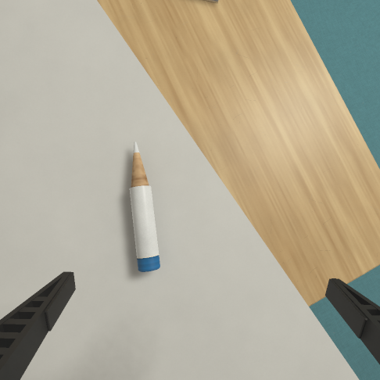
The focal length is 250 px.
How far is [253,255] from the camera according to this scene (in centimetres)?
22.9

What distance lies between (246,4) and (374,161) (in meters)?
0.213

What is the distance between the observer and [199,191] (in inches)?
9.01

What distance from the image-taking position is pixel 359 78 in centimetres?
115.0

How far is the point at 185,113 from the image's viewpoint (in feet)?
0.778

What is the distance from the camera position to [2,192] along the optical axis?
0.668 feet

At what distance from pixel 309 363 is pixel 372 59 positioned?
56.19 inches

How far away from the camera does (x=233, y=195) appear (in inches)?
9.21

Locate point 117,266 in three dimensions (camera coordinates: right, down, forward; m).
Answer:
(-0.063, 0.066, 0.210)

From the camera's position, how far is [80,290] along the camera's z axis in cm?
20.3

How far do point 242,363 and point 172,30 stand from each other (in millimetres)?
319

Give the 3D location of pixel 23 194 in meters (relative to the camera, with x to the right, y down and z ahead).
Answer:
(-0.143, 0.004, 0.206)

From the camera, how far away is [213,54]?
249 mm

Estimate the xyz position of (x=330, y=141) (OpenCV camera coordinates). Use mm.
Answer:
(144, -49, 257)

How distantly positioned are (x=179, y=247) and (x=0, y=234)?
150mm

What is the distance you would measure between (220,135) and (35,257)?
0.646ft

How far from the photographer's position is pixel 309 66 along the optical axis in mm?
264

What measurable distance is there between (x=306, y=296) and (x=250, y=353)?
7.3 cm
